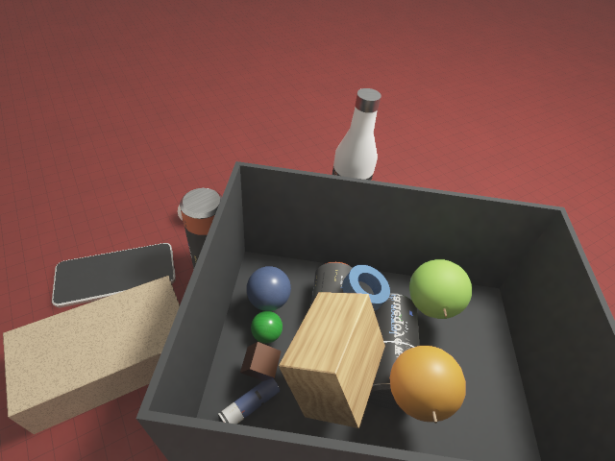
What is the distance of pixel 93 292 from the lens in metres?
0.54

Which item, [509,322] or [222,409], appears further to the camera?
[509,322]

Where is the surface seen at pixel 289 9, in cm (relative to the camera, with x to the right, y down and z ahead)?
(-5.7, -70.9, 127.9)

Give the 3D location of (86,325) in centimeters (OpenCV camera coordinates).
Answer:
(-24.8, 10.6, 44.9)

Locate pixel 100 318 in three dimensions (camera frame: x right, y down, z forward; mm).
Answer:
(-236, 100, 456)

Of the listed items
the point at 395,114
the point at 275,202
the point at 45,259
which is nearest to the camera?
the point at 275,202

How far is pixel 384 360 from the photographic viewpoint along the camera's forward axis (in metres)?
0.44

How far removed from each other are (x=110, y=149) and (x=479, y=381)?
2.364ft

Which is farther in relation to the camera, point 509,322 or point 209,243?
point 509,322

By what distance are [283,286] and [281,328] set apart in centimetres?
5.4

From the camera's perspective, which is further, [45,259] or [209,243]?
[45,259]

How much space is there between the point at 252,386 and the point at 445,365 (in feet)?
0.75

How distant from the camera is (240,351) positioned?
0.50 m

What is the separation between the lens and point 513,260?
1.806 ft

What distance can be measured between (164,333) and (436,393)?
0.29 metres

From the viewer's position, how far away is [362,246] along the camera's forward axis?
56.6 centimetres

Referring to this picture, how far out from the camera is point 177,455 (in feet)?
1.19

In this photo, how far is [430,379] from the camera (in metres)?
0.36

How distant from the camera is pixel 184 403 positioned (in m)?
0.39

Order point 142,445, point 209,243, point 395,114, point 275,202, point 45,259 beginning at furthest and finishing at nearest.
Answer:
point 395,114 → point 45,259 → point 275,202 → point 142,445 → point 209,243

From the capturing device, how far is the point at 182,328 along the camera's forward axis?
346 millimetres

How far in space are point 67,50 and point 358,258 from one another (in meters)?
0.92

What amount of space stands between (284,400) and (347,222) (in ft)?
0.77
